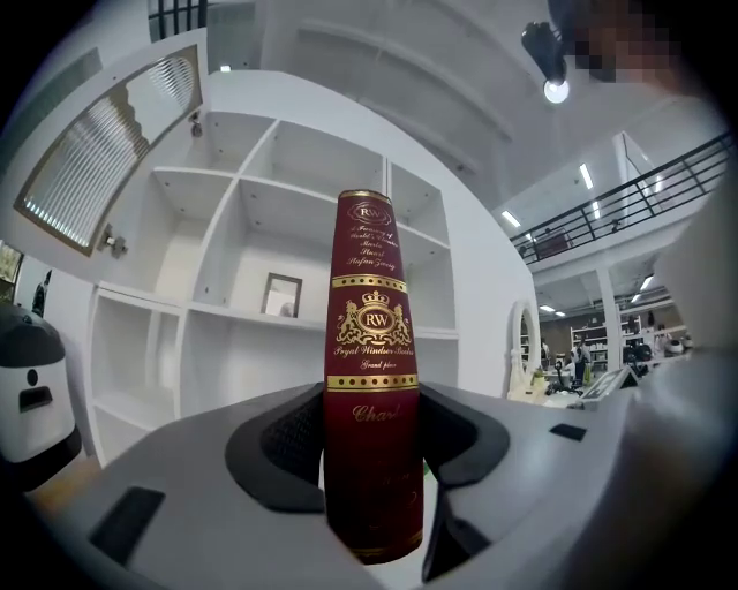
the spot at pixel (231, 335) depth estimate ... 18.9 inches
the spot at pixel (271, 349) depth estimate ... 20.7 inches
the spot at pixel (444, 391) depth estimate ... 3.5 inches
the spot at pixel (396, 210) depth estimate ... 31.8 inches
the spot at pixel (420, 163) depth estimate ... 45.0 inches
